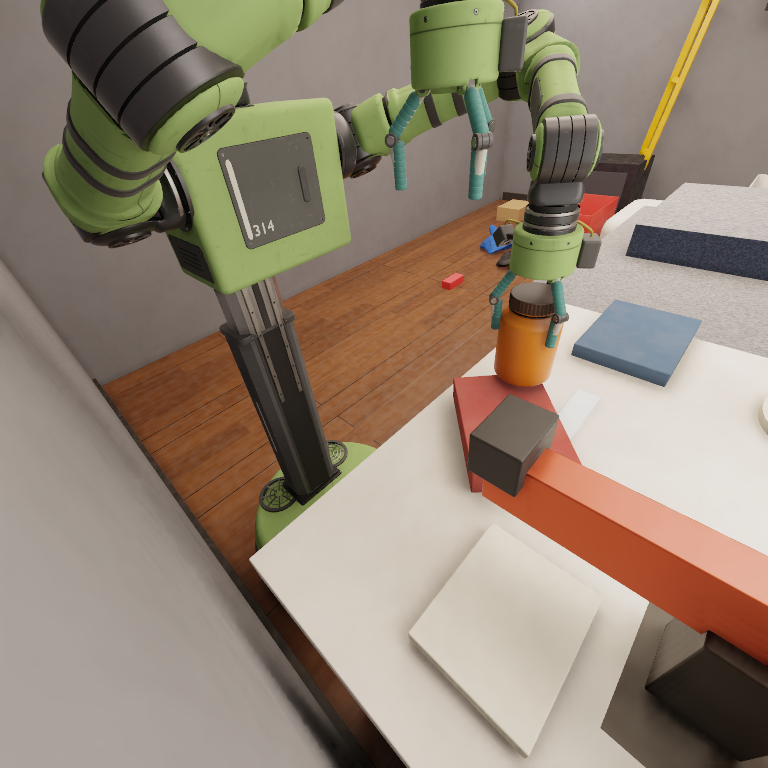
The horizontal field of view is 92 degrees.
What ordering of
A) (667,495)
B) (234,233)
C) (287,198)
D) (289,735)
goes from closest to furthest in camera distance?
(289,735) → (667,495) → (234,233) → (287,198)

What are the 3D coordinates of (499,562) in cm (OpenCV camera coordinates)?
(13.1, 20.2, 41.9)

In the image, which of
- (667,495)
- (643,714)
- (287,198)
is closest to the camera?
(643,714)

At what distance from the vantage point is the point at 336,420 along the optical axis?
6.099ft

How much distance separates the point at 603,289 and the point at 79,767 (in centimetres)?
173.9

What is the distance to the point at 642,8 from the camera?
3.04 m

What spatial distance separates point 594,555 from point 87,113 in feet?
1.69

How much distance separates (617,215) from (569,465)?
3.17m

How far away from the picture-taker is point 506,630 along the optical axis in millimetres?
368

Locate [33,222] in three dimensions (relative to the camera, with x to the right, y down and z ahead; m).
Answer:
(-1.682, -0.775, 1.779)

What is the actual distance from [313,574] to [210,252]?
1.503ft

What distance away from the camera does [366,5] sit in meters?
2.52

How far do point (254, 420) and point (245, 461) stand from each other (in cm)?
26.9

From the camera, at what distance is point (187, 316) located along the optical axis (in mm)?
2471

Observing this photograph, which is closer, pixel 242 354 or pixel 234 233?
pixel 234 233

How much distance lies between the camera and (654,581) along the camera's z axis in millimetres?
284

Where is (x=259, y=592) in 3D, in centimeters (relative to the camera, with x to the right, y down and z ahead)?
(-42.1, 70.5, 125.3)

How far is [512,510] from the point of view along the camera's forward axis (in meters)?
0.36

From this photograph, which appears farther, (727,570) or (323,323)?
(323,323)

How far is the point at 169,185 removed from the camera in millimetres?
484

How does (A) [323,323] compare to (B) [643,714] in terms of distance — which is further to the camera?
(A) [323,323]

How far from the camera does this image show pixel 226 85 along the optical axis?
9.33 inches

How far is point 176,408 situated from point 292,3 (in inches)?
84.39
